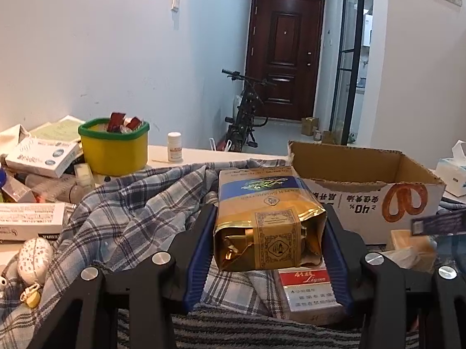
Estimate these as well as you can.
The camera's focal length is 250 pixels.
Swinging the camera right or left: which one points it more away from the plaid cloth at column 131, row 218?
Right.

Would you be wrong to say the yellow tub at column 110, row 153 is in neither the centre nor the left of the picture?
Yes.

